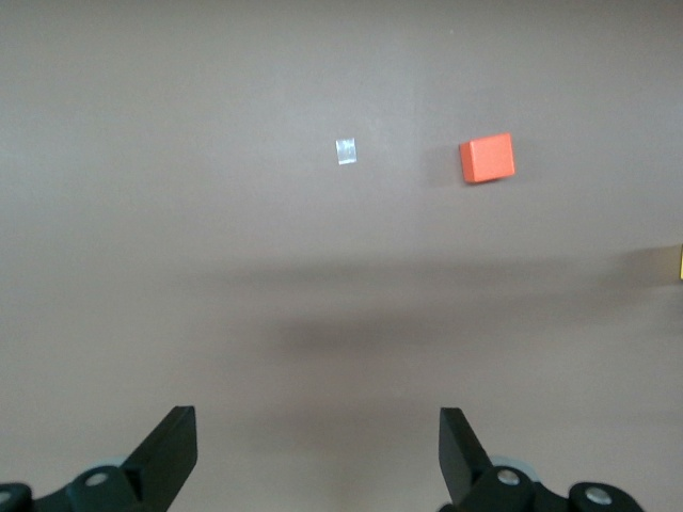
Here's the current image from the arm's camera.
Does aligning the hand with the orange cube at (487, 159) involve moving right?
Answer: Yes
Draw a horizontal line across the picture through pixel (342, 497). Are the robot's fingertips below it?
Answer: No
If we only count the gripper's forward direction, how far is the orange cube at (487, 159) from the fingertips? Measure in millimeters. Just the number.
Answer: 349
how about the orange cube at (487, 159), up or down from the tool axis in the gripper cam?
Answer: up
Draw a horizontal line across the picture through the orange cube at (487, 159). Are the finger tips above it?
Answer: No
